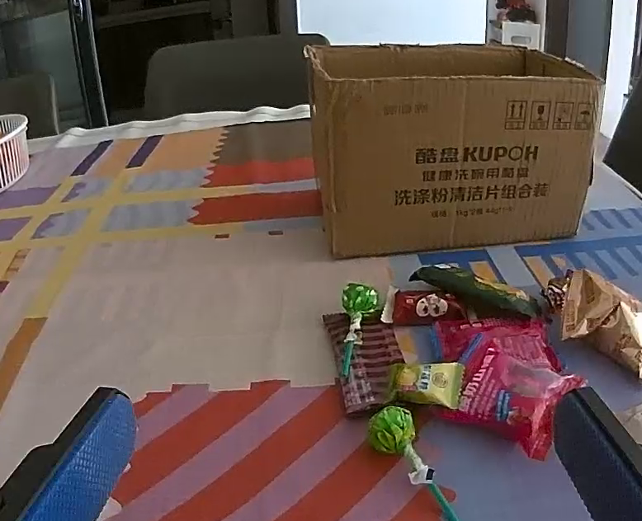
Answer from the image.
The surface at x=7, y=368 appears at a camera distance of 31.9 centimeters.
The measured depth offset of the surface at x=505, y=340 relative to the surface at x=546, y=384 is 5.5 centimeters.
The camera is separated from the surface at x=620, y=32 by 220.2 centimeters.
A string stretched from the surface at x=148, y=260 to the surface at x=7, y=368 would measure 16.2 centimeters.
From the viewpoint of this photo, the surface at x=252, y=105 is 92.1 centimeters away.
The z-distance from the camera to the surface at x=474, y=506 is 22.3 centimeters.
